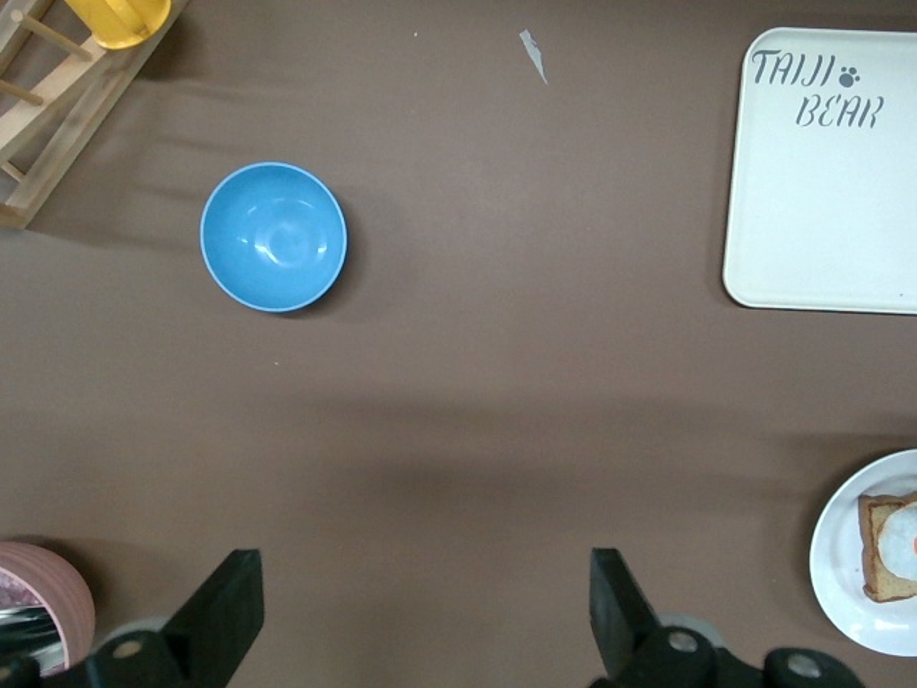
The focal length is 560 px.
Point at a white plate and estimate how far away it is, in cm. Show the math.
Location: (823, 201)
Edge pixels: (819, 308), (830, 30)
Size in the image = sqrt((830 - 819)^2 + (308 - 30)^2) = 278 px
Physical size ≈ 26.6 cm
Distance from the camera = focal length * physical size / size in the image = 560 * 26.6 / 278 = 53.6 cm
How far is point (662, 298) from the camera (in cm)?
56.0
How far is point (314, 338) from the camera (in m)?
0.566
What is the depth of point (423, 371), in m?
0.570
